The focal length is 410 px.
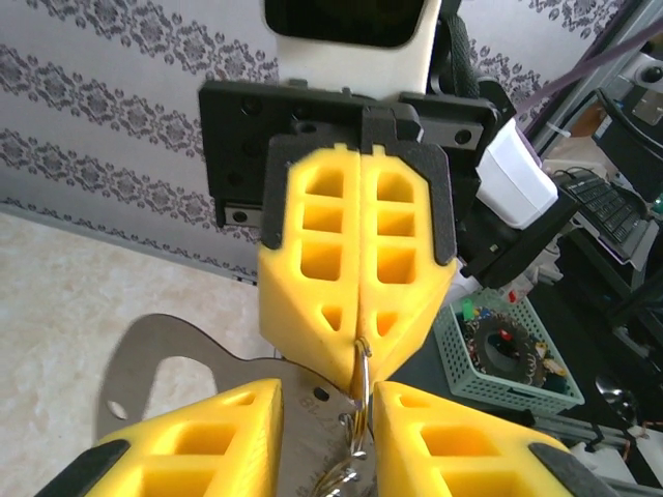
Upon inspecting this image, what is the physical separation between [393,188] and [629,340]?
13.280ft

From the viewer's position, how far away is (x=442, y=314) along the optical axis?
2.776 feet

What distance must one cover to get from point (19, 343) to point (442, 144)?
1.911 ft

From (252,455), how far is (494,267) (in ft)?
1.366

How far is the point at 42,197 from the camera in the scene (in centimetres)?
71.8

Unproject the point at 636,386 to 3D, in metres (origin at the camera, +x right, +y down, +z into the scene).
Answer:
(2.183, 0.944, 2.818)

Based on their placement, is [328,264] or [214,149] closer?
[328,264]

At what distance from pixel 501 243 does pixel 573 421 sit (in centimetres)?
60.4

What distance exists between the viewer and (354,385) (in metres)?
0.096

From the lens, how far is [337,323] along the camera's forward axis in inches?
3.82

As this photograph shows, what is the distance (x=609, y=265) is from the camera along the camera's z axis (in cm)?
340.7

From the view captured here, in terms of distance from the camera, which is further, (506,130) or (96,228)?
(96,228)

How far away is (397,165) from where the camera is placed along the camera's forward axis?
0.387 feet

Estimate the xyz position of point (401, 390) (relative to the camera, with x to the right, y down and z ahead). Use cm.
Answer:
(1.6, 2.9, 8.4)

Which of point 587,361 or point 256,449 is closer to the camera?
point 256,449

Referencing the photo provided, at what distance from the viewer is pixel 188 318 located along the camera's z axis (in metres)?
0.648

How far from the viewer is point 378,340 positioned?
9.5 centimetres

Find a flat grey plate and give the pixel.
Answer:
[239,361]
